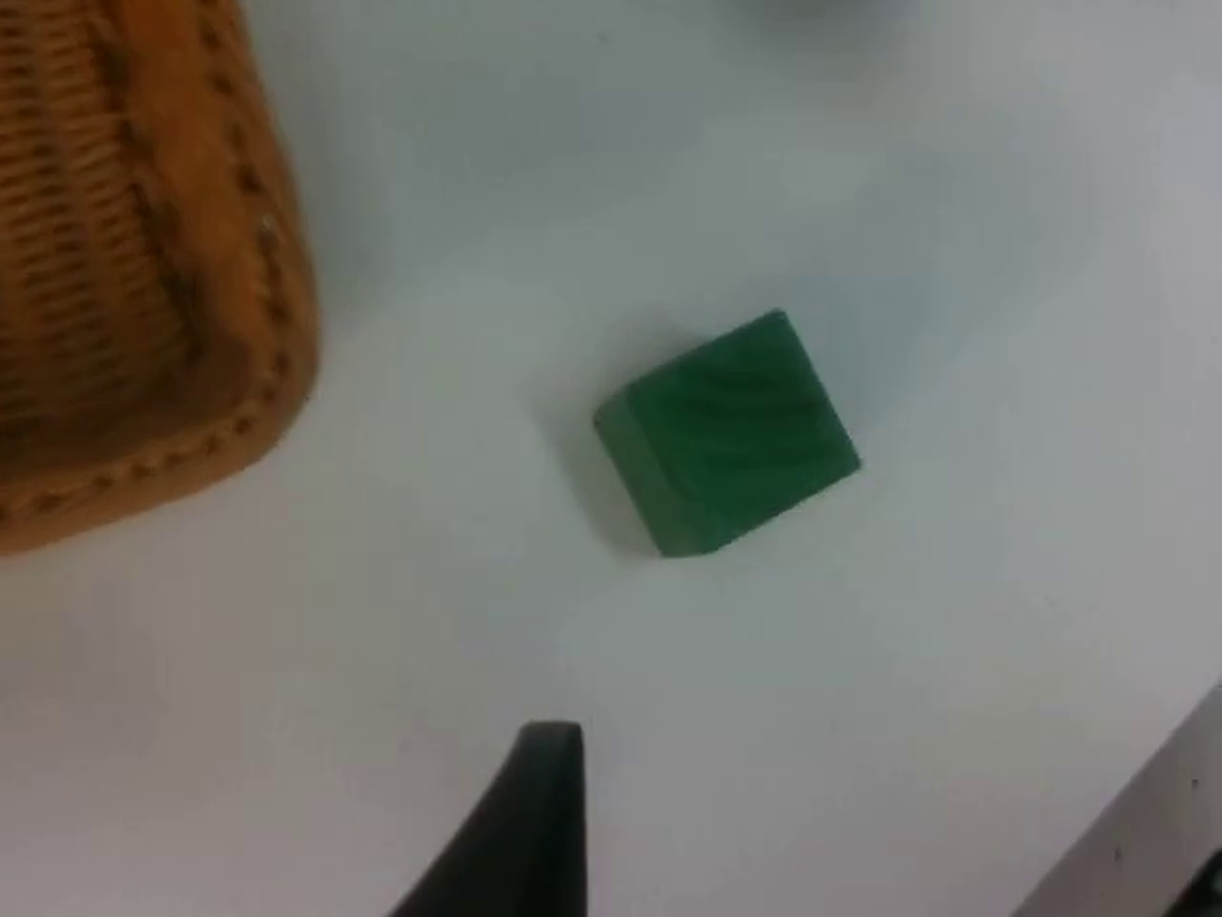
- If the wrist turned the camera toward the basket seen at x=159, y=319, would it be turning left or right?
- Left.
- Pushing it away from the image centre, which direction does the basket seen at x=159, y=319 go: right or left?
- Left.
